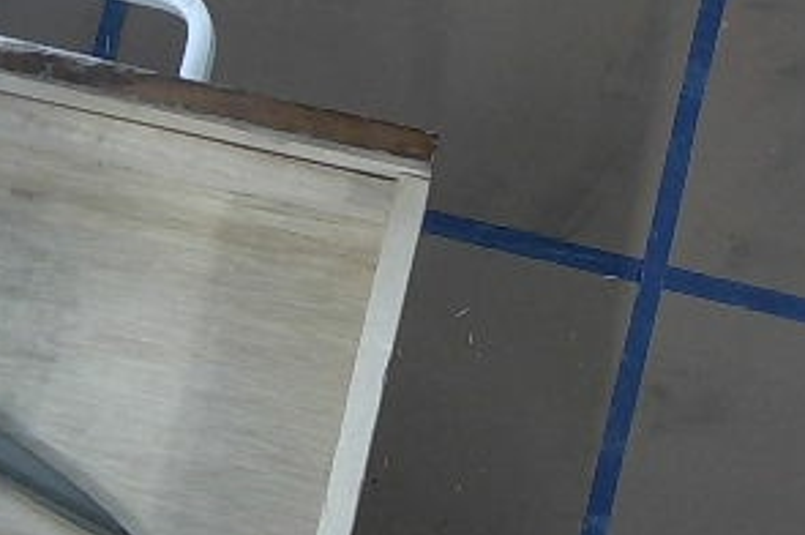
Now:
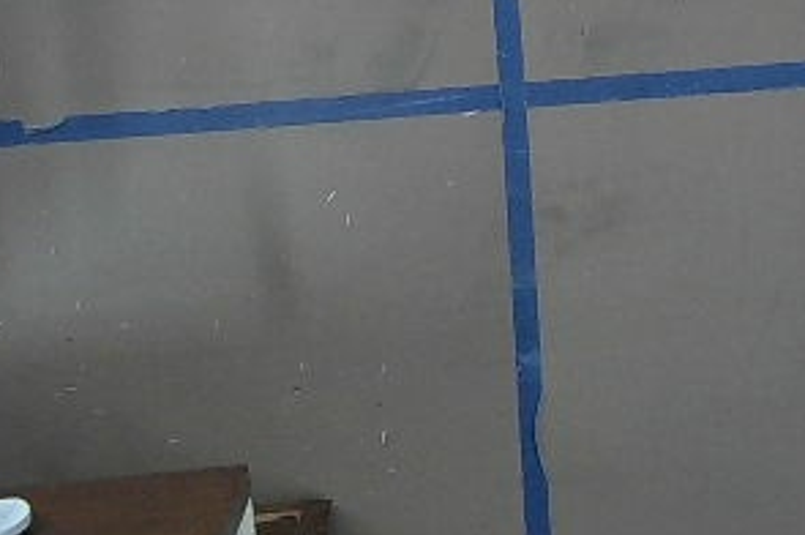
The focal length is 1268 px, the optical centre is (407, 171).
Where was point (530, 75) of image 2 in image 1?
[674, 260]
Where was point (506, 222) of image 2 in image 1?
[612, 387]
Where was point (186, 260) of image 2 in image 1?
hidden
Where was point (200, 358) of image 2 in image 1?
hidden
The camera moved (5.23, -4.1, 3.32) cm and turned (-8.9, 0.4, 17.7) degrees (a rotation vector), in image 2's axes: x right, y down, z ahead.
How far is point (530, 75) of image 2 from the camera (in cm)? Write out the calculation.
In image 1: (674, 260)
Lens distortion: small
With the camera's turn undone = (674, 260) rotated by (8.9, -0.4, -17.7) degrees = (651, -19)
Disparity in x = 651 - 530 = 121 px
Pixels from centre = 651 - 407 = 244 px
Depth = (focal length · move right - pixels from centre · move ahead) / disparity = (1268 · 5.23 - 244 · 3.32) / 121 = (6631.64 - 810.08) / 121 = 5821.56 / 121 = 48.1 cm
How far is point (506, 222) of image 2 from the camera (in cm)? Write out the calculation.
In image 1: (612, 387)
Lens distortion: small
With the camera's turn undone = (612, 387) rotated by (8.9, -0.4, -17.7) degrees = (626, 121)
Disparity in x = 626 - 506 = 120 px
Pixels from centre = 626 - 407 = 219 px
Depth = (focal length · move right - pixels from centre · move ahead) / disparity = (1268 · 5.23 - 219 · 3.32) / 120 = (6631.64 - 727.08) / 120 = 5904.56 / 120 = 49.2 cm
